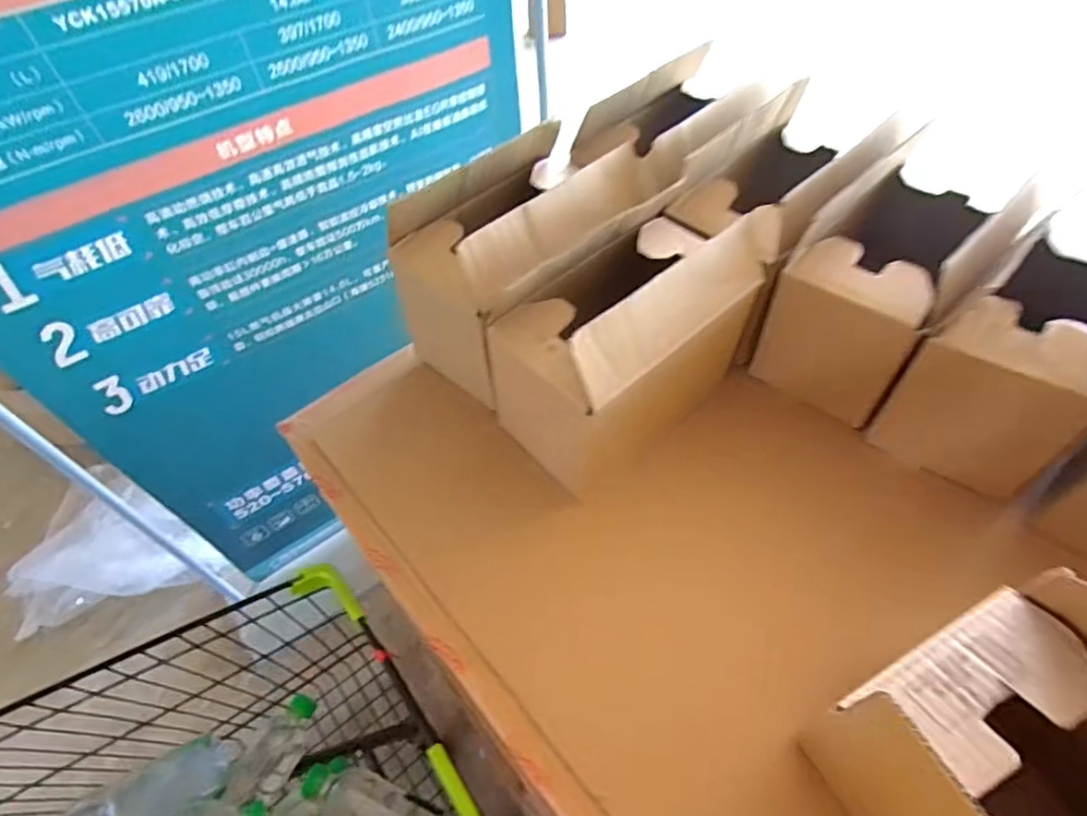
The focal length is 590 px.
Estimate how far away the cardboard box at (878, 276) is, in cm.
59.9
